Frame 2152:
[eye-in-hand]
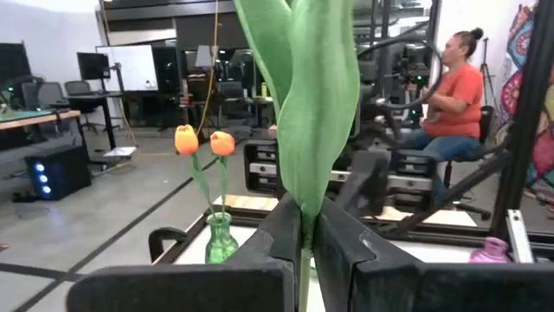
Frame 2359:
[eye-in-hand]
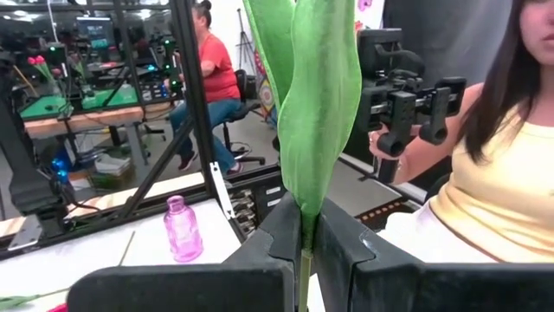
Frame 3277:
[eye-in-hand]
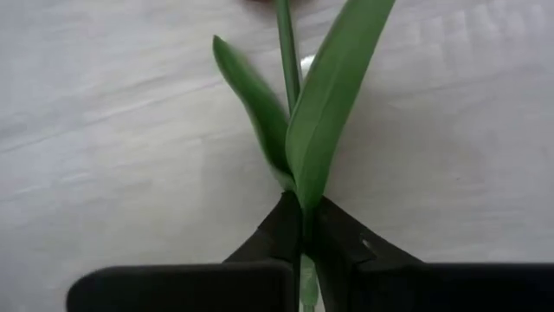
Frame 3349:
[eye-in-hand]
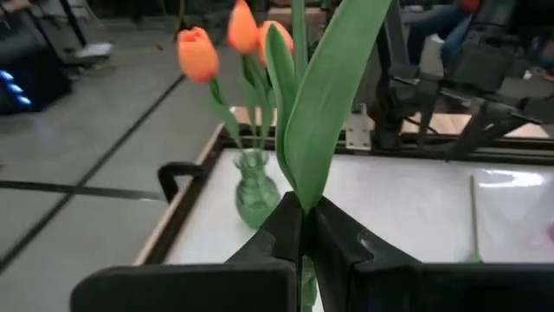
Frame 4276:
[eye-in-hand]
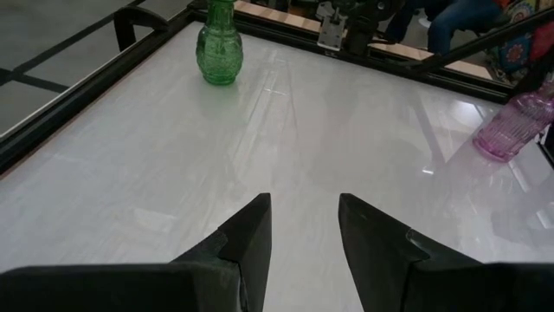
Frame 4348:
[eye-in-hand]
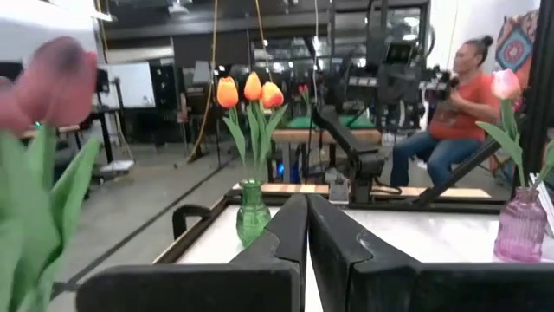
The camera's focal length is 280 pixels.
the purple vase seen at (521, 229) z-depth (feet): 1.5
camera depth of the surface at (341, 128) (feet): 2.8
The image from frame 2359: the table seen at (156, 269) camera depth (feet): 0.1
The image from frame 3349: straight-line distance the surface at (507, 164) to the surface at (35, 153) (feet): 9.6
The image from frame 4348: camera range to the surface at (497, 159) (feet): 10.4
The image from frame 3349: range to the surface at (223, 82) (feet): 10.0
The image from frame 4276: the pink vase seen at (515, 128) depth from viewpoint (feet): 1.4
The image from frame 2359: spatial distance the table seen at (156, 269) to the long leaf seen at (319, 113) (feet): 0.2
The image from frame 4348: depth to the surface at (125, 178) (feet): 13.4
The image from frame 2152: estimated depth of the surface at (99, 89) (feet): 13.4
